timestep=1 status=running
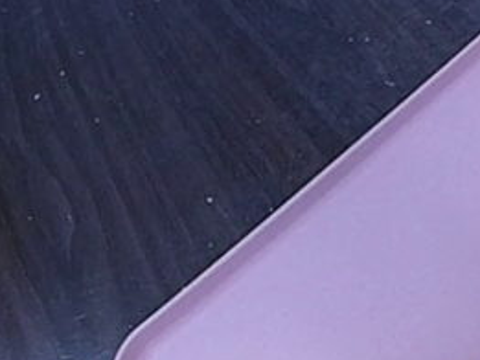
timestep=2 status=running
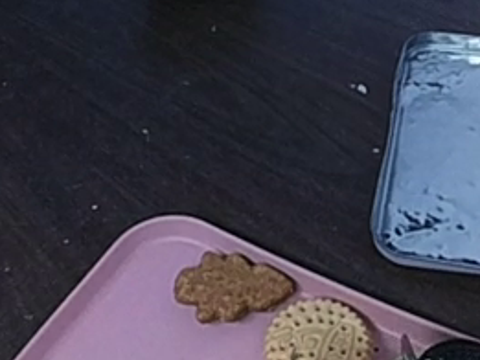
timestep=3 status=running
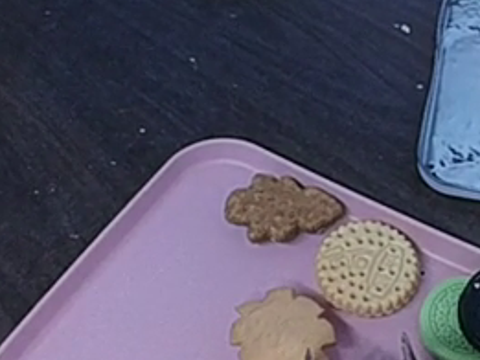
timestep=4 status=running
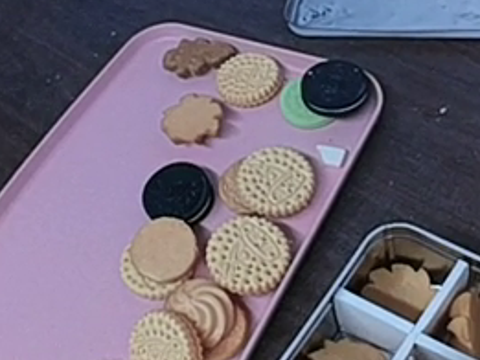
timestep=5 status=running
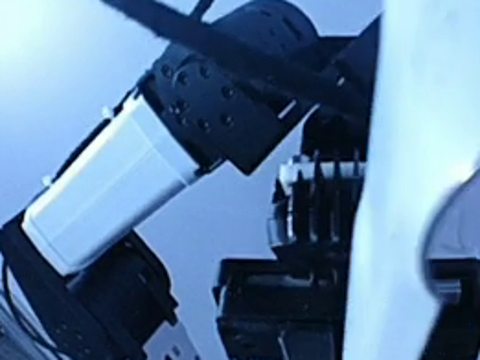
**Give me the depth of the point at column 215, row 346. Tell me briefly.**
Maybe 29.1 inches.

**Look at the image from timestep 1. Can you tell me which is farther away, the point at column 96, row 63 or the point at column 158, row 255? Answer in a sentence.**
The point at column 96, row 63 is the farther one.

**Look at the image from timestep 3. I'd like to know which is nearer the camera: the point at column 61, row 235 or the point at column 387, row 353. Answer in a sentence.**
Pretty sure it's the point at column 387, row 353.

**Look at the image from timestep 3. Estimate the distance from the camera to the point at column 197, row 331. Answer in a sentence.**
I'd estimate 11.0 inches.

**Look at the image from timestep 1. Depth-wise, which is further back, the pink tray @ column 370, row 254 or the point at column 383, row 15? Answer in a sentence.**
The point at column 383, row 15 lies farther out.

